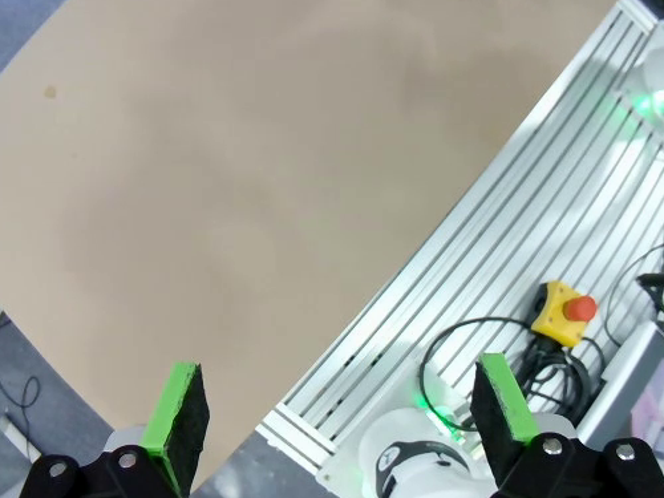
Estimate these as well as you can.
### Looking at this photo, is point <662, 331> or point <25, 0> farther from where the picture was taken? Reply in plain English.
I'd go with point <25, 0>.

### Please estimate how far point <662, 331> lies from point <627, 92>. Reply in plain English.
The distance is about 42.7cm.

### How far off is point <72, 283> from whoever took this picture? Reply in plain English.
Estimated at 54.8cm.

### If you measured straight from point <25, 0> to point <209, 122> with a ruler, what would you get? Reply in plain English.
~157.2cm

